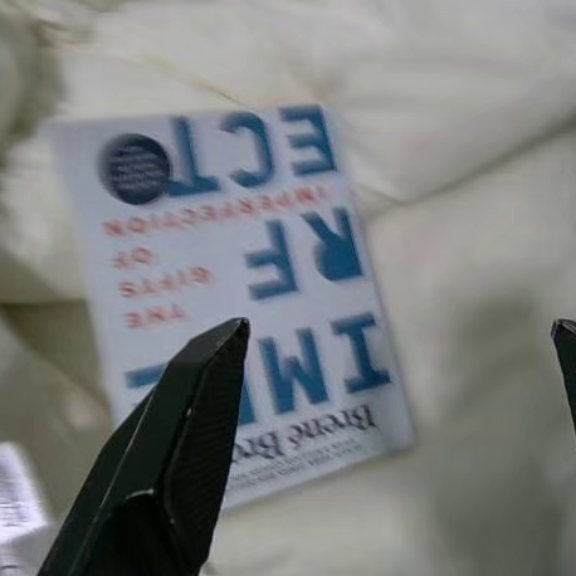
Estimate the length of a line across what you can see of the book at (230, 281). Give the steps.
Actual span ≈ 20.4 cm
Edges: (192, 115), (278, 490)
Span in pixels = sqrt((278 - 192)^2 + (490 - 115)^2) = 385 px
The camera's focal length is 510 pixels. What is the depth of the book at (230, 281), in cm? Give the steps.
Distance from the camera = focal length * actual span / span in pixels = 510 * 20.4 / 385 = 27.0 cm
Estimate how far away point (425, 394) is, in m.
0.258
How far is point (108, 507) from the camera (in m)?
0.063
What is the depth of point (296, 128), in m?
0.289
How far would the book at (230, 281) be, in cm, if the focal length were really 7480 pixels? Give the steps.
Distance from the camera = focal length * actual span / span in pixels = 7480 * 20.4 / 385 = 396.3 cm
